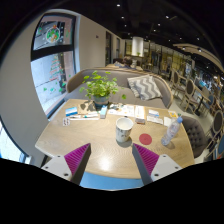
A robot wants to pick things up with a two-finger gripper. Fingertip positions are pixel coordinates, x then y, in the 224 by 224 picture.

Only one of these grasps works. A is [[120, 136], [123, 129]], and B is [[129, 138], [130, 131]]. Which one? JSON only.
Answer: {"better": "A", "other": "finger_hits_object"}

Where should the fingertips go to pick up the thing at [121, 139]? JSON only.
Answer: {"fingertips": [[126, 127], [134, 134]]}

